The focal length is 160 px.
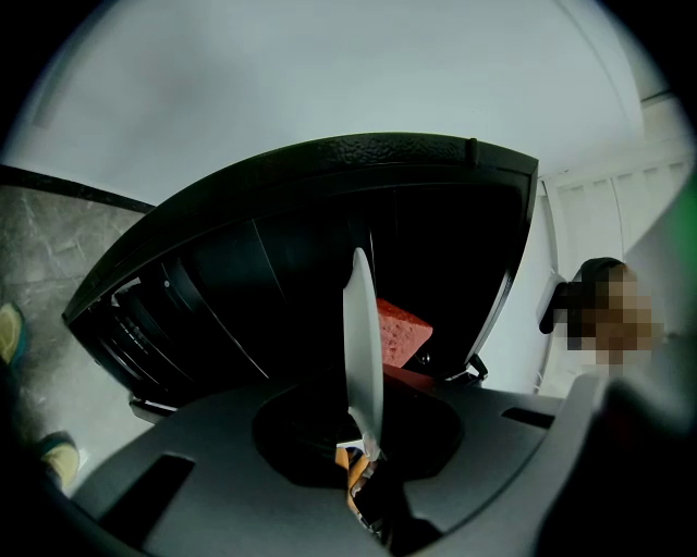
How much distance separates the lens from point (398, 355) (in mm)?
125

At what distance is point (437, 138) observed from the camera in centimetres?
9.5
